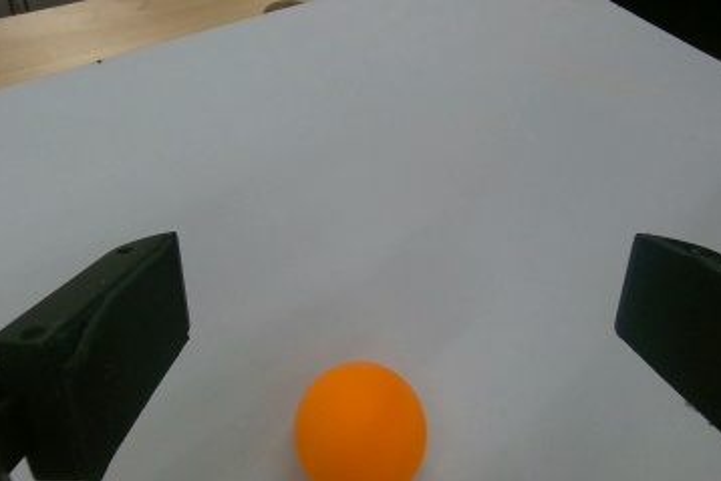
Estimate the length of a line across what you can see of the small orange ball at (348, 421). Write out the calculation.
Actual size ~ 3.8 cm
Edge pixels: (295, 421), (425, 421)
Size in the image = 425 - 295 = 130 px
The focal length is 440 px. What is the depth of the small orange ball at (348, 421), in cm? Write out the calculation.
Depth = focal length * actual size / size in the image = 440 * 3.8 / 130 = 12.9 cm
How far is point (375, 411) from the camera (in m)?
0.121
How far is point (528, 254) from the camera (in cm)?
20.8
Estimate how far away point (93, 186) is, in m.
0.195
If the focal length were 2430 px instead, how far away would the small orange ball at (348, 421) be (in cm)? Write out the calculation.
Depth = focal length * actual size / size in the image = 2430 * 3.8 / 130 = 71.0 cm
